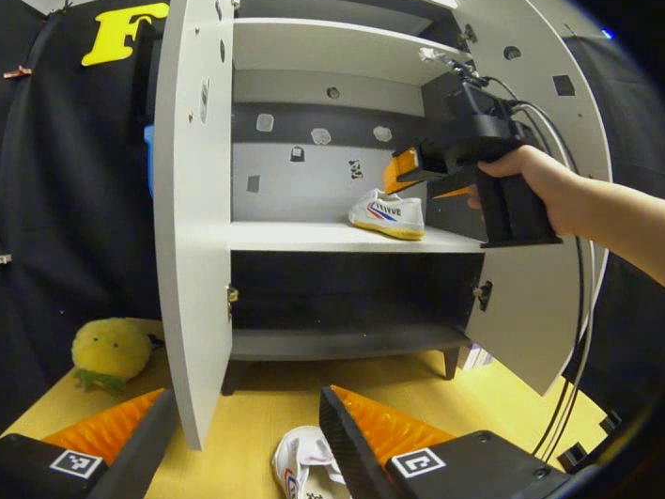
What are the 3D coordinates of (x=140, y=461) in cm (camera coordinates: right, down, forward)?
(-6.4, 9.5, 6.9)

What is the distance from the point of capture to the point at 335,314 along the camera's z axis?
1.985 feet

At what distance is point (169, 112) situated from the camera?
15.3cm

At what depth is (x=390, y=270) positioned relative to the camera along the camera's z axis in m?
0.774

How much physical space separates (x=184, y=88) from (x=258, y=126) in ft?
1.703

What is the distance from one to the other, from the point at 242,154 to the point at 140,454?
685 mm

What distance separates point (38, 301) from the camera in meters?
0.592

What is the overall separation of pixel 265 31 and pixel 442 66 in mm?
406

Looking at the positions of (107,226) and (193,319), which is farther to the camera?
(107,226)

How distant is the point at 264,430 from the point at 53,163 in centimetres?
97.3

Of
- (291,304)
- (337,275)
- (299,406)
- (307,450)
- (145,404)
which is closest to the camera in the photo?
(145,404)

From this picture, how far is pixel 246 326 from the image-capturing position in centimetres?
51.4

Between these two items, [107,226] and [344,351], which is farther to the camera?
[107,226]

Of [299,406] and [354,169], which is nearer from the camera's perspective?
[299,406]

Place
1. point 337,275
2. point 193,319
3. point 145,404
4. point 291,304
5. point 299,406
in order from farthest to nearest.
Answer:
point 337,275 > point 291,304 > point 299,406 > point 193,319 > point 145,404

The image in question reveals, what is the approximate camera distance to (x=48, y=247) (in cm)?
59.7

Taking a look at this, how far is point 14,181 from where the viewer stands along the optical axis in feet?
1.623

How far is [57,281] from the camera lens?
627mm

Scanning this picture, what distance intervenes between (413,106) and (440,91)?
0.108m

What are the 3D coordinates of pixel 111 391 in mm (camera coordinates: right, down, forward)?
(-379, 305, 377)

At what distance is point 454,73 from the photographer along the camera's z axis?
0.545 meters

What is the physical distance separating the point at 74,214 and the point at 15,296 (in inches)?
15.33

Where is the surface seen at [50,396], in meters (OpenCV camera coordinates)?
(-0.477, 0.316, 0.292)
